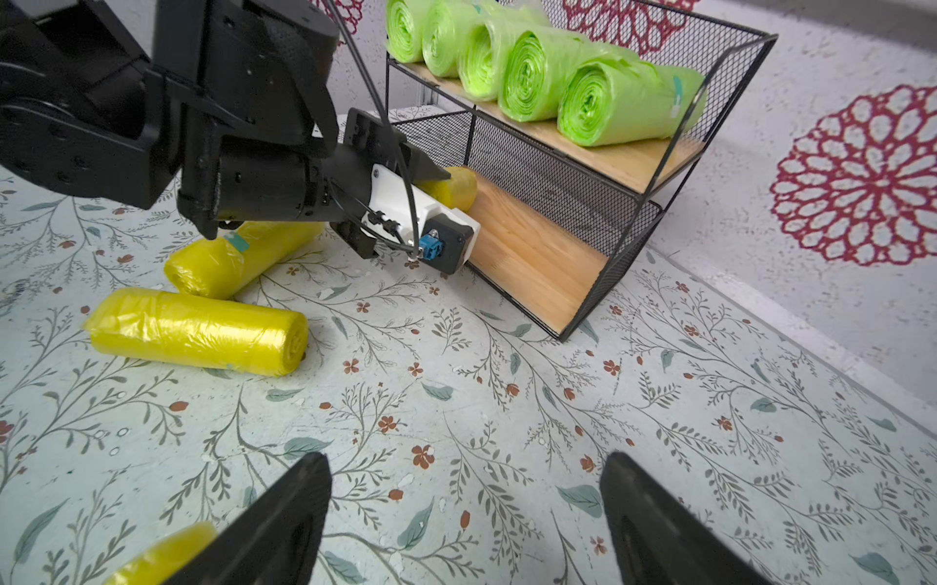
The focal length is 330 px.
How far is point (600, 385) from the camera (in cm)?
31.2
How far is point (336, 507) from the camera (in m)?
0.213
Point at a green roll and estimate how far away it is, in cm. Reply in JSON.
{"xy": [626, 100], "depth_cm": 22.8}
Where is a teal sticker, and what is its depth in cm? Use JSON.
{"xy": [235, 240], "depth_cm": 29.0}
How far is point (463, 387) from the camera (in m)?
0.287
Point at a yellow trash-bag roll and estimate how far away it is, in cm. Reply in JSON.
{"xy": [187, 330], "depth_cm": 23.3}
